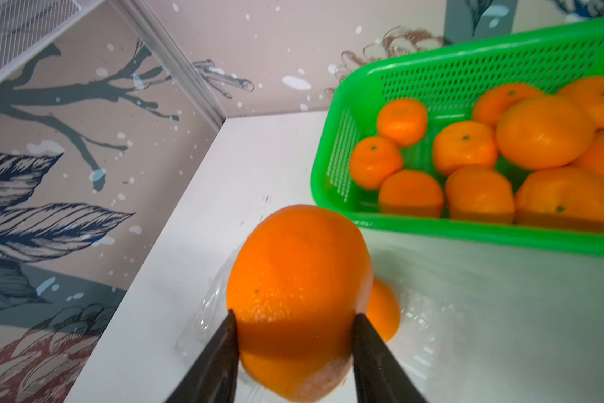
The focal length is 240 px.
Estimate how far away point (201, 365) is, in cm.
6.8
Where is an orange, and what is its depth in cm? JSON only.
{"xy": [296, 259], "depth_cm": 8.8}
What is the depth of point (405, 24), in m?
0.383
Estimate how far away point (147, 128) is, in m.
0.542
